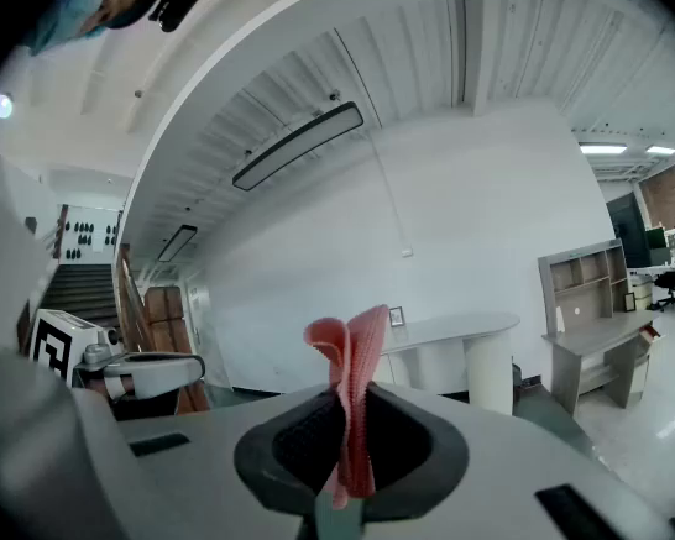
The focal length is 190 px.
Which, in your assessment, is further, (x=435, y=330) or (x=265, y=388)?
(x=265, y=388)

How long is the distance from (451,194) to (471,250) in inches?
19.40

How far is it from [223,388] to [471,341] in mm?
3578

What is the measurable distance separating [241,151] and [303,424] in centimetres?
221.1

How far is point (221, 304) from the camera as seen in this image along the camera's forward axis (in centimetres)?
259.6

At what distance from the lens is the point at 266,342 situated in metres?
2.123

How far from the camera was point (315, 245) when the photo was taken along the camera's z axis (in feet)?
6.168

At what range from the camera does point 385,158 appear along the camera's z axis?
162.4cm

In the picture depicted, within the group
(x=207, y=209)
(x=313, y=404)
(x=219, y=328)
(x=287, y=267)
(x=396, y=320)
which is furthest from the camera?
(x=219, y=328)

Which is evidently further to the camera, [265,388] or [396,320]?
[265,388]

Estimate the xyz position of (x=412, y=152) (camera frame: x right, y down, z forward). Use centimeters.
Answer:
(66.2, -109.9, 151.2)

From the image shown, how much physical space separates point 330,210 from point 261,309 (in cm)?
140.9

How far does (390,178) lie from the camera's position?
159.1cm

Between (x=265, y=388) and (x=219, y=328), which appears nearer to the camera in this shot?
(x=265, y=388)

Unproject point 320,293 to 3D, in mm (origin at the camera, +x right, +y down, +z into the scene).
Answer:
(-165, 229, 1817)

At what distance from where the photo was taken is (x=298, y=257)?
1.968 metres

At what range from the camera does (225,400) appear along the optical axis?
2.101 m

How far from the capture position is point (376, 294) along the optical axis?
156.8 centimetres

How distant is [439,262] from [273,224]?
1824mm

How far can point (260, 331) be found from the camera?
2.176 m

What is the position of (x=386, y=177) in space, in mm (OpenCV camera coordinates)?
(433, -861, 1607)

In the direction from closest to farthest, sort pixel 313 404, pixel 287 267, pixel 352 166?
pixel 313 404
pixel 352 166
pixel 287 267

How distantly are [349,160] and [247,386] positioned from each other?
3.154m
